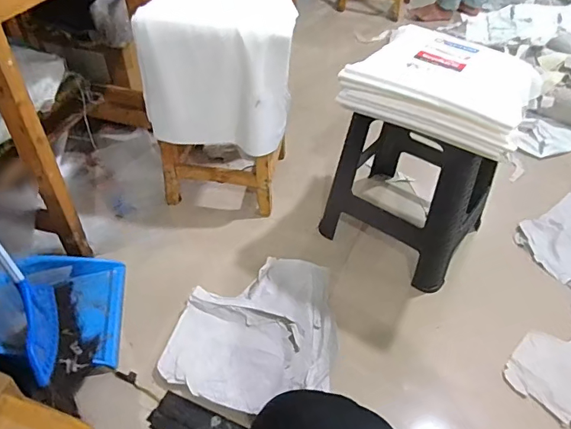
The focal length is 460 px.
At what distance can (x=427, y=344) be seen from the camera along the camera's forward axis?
103.9cm

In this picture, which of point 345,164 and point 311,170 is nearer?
point 345,164

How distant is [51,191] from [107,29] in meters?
0.60

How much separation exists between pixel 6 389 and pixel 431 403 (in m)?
0.77

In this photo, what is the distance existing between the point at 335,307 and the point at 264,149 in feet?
1.41

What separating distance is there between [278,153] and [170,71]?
0.42m

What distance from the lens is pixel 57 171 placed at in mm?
974

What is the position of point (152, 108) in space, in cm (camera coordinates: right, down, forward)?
(-32.6, -25.8, 113.6)

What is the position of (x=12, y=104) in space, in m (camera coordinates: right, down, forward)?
(-0.501, -0.201, 0.856)

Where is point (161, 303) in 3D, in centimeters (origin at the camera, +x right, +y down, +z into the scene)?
(-30.1, 21.6, 111.6)

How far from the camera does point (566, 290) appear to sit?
1.15 m

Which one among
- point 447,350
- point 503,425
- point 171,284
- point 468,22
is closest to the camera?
point 503,425

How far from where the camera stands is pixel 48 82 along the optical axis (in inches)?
42.74

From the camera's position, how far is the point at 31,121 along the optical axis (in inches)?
35.02

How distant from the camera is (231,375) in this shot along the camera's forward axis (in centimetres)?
95.9

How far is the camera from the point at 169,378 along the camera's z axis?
3.086 feet

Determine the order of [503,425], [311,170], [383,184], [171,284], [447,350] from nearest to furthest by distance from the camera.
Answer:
[503,425] < [447,350] < [171,284] < [383,184] < [311,170]

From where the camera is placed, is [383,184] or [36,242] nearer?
[36,242]

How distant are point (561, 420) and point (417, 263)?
0.43 m

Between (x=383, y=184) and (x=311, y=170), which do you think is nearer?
(x=383, y=184)

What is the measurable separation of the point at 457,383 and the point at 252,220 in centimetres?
65.8

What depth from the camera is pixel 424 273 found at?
3.695 ft

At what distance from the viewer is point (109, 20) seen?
53.05 inches
